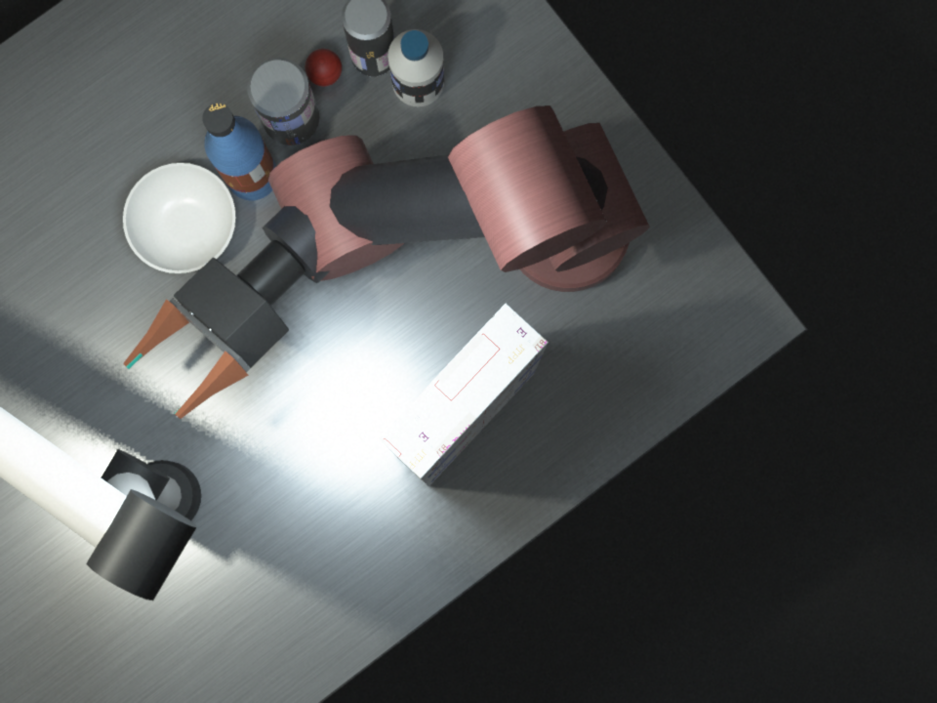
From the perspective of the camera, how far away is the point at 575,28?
233.9 cm

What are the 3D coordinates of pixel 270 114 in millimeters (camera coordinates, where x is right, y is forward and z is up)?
(-212, 1522, 254)

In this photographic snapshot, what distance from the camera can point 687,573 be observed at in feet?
7.32

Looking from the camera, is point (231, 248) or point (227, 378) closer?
point (227, 378)

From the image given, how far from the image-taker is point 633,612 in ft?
7.29

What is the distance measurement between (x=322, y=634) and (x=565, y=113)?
654 mm

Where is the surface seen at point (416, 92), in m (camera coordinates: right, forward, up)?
(-0.059, 1.591, 0.290)

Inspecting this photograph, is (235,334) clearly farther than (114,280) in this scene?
No

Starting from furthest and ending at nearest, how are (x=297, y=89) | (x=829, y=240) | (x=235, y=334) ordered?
(x=829, y=240) → (x=297, y=89) → (x=235, y=334)

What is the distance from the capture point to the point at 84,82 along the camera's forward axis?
1649mm

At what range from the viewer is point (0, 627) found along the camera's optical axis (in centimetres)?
157.3

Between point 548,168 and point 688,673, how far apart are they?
1191 mm

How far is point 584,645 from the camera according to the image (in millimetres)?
2217

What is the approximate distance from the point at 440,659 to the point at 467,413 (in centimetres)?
99.1

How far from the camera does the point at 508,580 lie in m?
2.23

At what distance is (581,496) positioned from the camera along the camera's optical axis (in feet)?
5.22

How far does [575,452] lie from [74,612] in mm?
585
